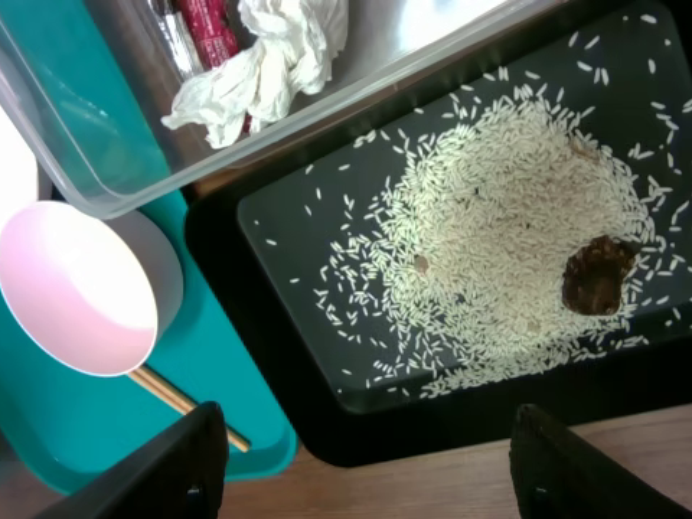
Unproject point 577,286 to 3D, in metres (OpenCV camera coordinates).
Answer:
(0.116, 0.013, 0.228)

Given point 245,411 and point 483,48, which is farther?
point 245,411

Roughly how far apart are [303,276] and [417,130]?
114 mm

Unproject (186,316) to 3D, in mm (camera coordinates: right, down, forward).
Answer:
(-114, 41, 341)

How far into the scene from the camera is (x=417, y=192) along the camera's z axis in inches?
10.00

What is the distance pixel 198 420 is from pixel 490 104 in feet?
0.662

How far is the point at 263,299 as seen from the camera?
0.303m

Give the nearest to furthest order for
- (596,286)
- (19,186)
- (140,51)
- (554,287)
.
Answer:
1. (596,286)
2. (554,287)
3. (140,51)
4. (19,186)

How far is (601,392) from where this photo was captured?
0.798 feet

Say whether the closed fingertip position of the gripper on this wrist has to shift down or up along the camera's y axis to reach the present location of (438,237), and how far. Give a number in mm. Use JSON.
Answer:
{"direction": "up", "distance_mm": 47}

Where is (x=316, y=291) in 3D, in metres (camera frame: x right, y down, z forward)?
(-0.018, 0.021, 0.298)

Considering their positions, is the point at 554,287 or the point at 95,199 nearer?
the point at 95,199

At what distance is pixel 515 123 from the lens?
0.740 feet

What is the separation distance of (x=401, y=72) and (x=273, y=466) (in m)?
0.304

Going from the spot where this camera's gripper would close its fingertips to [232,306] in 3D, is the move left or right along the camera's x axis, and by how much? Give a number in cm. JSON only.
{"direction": "left", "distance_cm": 7.1}

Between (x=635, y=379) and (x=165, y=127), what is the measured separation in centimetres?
29.8

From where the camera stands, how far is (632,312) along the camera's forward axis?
0.242 meters

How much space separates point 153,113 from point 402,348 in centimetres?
20.7

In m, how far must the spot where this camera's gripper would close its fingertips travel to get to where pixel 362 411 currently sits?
0.237

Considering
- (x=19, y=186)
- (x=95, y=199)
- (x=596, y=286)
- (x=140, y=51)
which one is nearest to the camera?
(x=95, y=199)

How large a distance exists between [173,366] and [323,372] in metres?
0.124

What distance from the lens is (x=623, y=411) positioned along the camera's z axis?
230 millimetres

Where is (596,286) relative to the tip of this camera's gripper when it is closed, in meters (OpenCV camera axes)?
(0.118, -0.021, 0.126)

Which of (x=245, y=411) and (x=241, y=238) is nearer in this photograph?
(x=241, y=238)

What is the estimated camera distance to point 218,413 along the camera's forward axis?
95mm

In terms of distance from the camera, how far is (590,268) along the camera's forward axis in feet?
0.737

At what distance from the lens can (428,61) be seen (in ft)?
0.454
